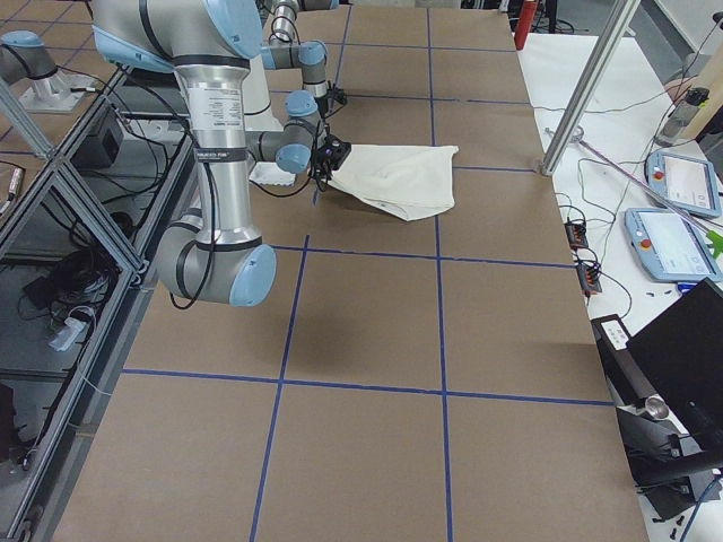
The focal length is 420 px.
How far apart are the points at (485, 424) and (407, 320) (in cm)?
31.4
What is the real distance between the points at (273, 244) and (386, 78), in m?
0.98
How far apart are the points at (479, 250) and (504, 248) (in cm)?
7.6
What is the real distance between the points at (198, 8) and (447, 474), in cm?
97.3
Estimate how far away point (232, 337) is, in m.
1.09
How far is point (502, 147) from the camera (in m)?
1.52
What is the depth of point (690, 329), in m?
0.83
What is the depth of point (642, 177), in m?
1.58
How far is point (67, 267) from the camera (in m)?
2.05
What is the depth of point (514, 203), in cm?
136.7
